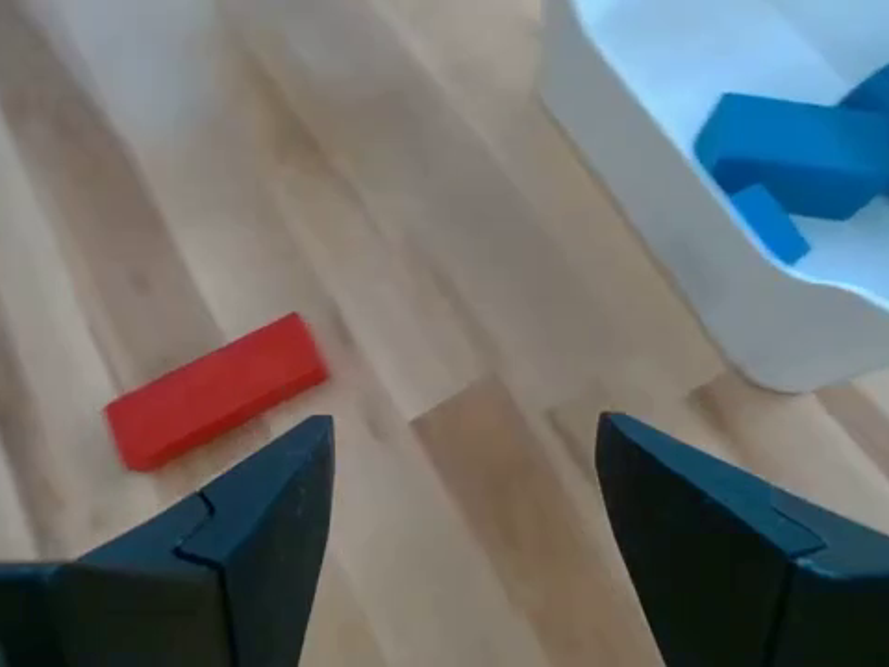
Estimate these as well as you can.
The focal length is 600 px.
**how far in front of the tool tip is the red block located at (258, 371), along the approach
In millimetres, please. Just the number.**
99

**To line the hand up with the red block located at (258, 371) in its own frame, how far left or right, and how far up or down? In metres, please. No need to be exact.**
0.07 to the left, then 0.03 down

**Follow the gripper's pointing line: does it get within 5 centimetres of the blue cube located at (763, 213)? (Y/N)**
N

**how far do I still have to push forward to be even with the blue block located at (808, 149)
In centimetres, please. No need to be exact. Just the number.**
14

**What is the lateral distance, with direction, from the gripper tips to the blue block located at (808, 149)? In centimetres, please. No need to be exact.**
14 to the right

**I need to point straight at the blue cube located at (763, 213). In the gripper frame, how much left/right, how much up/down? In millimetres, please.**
113 to the right, then 21 up

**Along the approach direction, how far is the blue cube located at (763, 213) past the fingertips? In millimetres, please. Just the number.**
119

